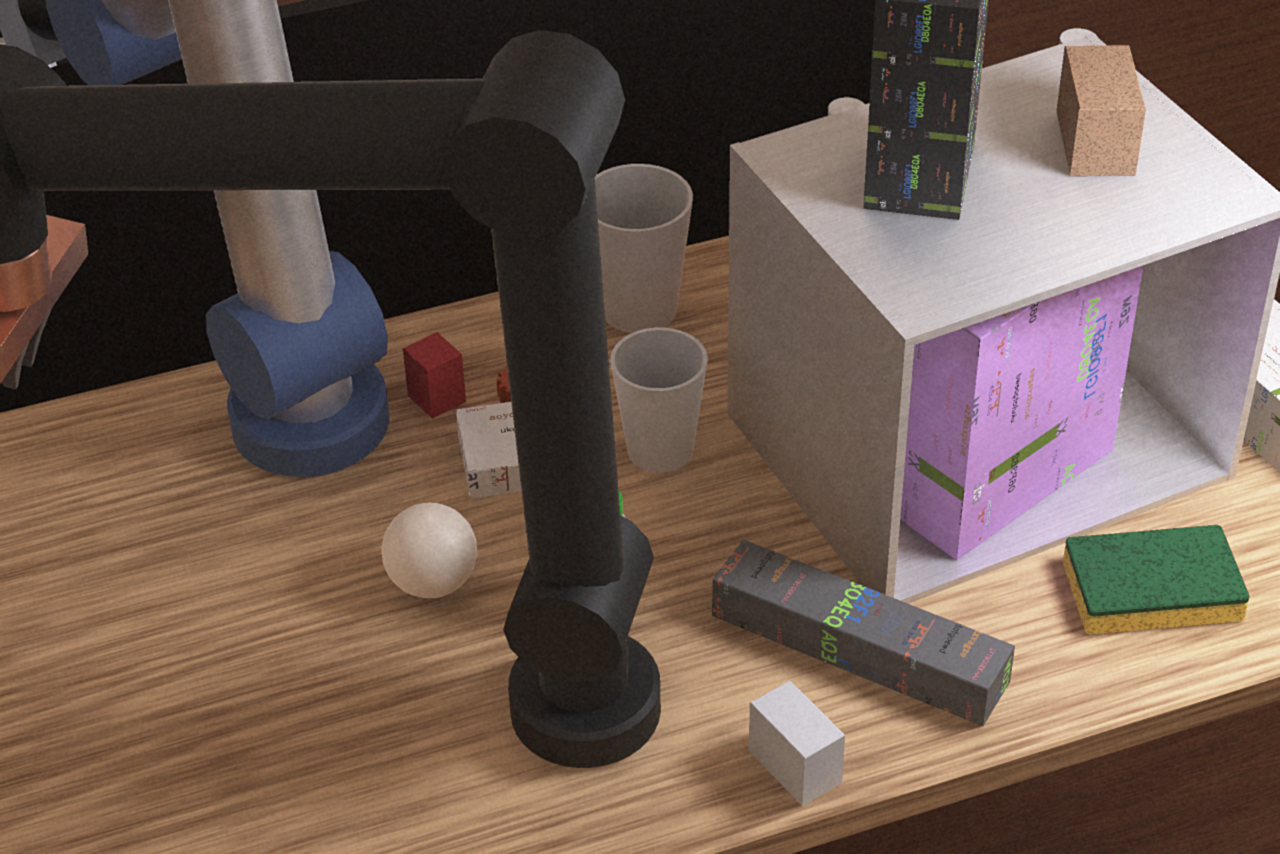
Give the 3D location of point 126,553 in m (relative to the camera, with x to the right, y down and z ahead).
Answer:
(-0.370, 0.091, 1.673)

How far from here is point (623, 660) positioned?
59.16 inches

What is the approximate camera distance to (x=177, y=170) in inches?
50.28

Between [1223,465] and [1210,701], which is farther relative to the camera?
[1223,465]

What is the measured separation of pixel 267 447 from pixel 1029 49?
2.222 m

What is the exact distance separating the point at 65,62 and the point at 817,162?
0.715m

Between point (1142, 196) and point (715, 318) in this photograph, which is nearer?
point (1142, 196)

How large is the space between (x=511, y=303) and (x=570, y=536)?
17.7 cm

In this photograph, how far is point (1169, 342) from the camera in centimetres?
172.2

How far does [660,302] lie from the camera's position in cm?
182.4

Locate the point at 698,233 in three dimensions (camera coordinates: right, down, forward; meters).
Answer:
(0.058, -0.193, 2.317)

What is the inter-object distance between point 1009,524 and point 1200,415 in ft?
0.571

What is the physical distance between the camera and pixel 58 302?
2.100 metres

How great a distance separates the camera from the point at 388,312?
224.2 cm

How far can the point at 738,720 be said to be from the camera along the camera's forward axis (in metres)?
1.548

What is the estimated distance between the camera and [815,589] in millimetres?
1583

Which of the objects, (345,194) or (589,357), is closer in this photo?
(589,357)
